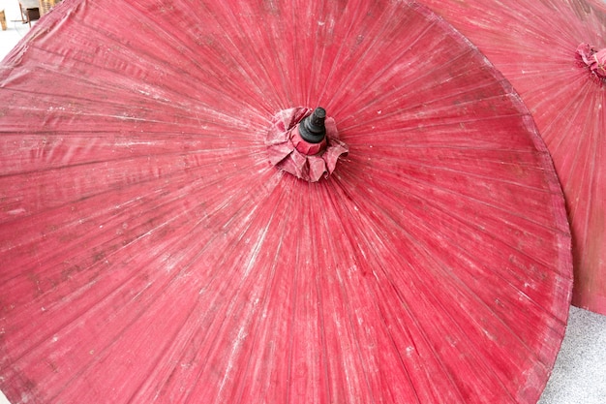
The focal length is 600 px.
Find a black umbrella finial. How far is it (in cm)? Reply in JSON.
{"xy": [314, 126], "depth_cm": 83.5}
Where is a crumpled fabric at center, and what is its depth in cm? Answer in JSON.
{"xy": [300, 149], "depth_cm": 87.2}
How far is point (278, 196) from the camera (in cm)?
88.0
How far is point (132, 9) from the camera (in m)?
0.99
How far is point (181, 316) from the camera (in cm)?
82.4
